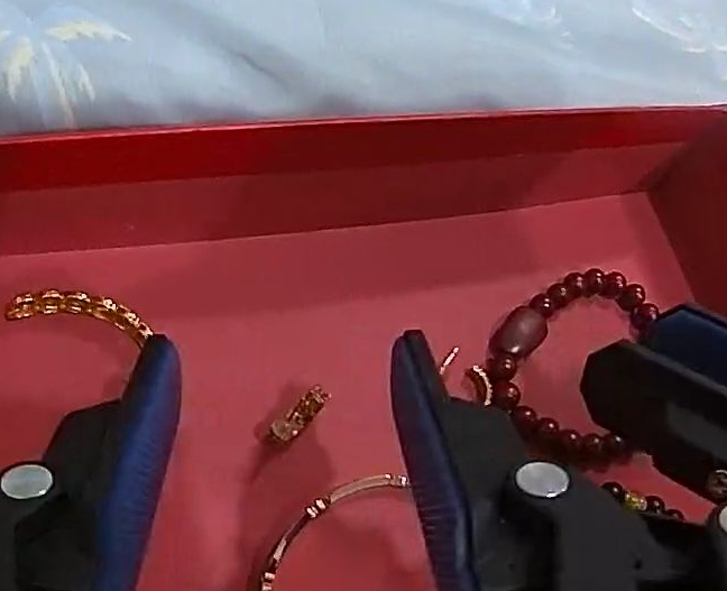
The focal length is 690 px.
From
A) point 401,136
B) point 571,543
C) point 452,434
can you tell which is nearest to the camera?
point 571,543

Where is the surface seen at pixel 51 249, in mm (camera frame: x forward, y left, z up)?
(162, 79, 10)

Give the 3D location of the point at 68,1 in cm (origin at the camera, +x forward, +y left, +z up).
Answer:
(15.8, 7.8, 7.6)

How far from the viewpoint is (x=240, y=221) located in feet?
0.572

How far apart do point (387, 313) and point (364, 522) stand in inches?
2.22

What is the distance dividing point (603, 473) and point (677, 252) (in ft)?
0.283

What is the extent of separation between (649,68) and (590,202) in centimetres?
5.1

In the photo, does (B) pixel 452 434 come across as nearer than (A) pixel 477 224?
Yes

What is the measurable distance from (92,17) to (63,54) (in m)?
0.015

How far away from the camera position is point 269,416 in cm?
16.8

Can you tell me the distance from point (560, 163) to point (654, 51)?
7.1cm

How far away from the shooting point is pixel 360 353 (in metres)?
0.181

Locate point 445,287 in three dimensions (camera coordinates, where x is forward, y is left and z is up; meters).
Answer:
(0.195, -0.023, 0.002)

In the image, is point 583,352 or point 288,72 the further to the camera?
point 583,352

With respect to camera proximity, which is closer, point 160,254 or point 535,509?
point 535,509

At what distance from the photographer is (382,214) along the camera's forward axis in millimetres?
191

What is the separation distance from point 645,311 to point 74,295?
0.545ft

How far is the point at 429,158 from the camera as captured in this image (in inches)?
6.78

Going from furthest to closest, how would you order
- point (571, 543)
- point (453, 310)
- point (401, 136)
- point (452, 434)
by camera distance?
point (453, 310)
point (401, 136)
point (452, 434)
point (571, 543)

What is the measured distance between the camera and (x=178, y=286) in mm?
173

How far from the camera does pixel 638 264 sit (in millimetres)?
218

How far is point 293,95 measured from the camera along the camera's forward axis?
0.554 ft

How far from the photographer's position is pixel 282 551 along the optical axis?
15.5 centimetres
